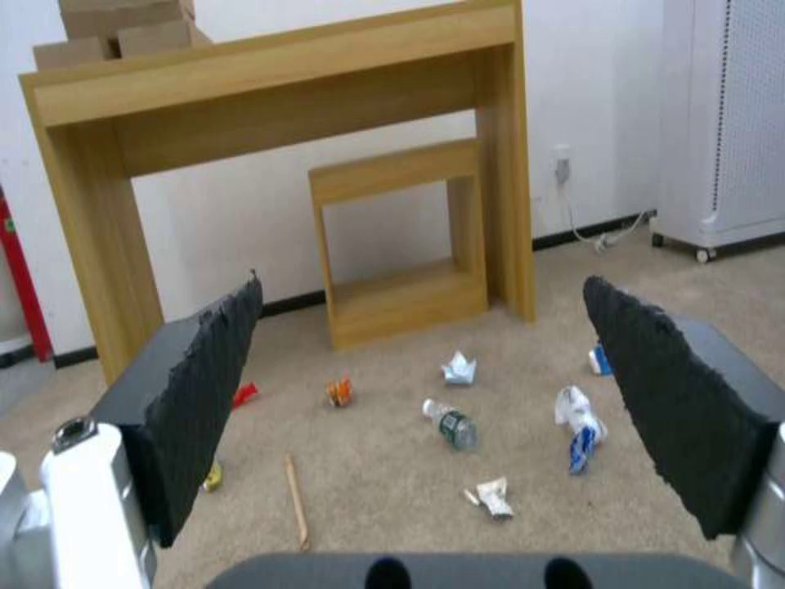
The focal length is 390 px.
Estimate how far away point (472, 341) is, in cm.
128.6
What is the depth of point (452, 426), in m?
0.862
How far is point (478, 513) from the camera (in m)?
0.729
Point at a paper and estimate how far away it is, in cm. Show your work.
Pixel: (459, 373)
Endpoints: (441, 366), (475, 369)
Size in the image = sqrt((475 - 441)^2 + (369 - 366)^2) = 34 px
True size: about 9.9 cm
Distance = focal length * true size / size in the image = 390 * 9.9 / 34 = 113.6 cm
